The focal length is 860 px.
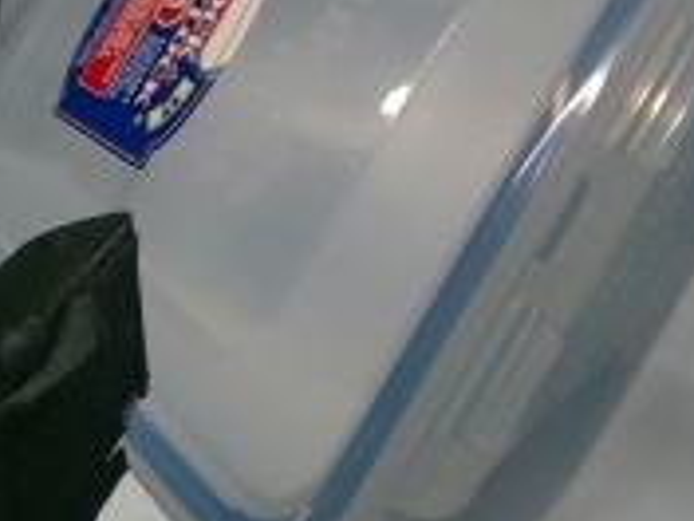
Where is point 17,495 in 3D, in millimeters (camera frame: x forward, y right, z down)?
(67, -25, 18)

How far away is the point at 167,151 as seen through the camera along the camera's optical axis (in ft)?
0.50

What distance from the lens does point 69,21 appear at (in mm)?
195

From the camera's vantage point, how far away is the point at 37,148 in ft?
0.60

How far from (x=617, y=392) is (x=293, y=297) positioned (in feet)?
0.24

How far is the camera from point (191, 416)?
129 mm

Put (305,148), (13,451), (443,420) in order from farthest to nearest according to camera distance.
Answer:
(305,148) > (443,420) > (13,451)

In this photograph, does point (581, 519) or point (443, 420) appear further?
point (581, 519)

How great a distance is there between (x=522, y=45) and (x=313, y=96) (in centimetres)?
3.6

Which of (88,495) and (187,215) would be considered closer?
(88,495)

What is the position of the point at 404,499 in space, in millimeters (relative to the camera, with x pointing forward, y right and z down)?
(110, 7, 30)

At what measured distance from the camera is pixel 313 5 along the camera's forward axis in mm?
143

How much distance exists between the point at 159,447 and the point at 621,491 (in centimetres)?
8.2

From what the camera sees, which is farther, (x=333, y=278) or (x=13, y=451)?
(x=333, y=278)

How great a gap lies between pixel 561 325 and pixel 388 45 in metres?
0.05

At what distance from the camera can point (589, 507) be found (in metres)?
0.16

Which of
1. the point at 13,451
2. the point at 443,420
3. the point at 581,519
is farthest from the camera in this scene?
the point at 581,519

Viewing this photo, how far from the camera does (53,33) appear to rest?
19.8 cm

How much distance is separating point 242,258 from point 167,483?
1.36 inches

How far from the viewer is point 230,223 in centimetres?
13.8

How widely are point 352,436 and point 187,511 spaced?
0.03 meters

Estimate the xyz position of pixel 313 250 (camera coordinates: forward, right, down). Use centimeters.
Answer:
(12.5, -0.5, -0.2)

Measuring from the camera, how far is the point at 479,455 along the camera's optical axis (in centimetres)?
11.4
